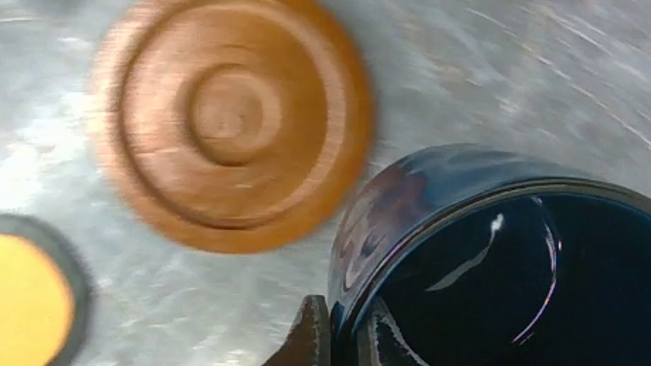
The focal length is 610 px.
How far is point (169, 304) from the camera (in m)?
0.257
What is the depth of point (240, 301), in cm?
25.9
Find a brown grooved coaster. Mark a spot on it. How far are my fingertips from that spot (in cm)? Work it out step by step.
Where the fingertips would meet: pixel (349, 308), depth ≈ 14.9 cm
Brown grooved coaster: pixel (230, 85), depth ≈ 24.1 cm
Ahead = object depth - fingertip depth = 24.1 - 14.9 = 9.2 cm
Right of the fingertips ≈ -4.8 cm
Down from the fingertips ≈ -7.7 cm
Distance = √(ahead² + right² + down²) = √(9.2² + (-4.8)² + (-7.7)²) = 12.9 cm
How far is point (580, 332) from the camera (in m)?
0.177
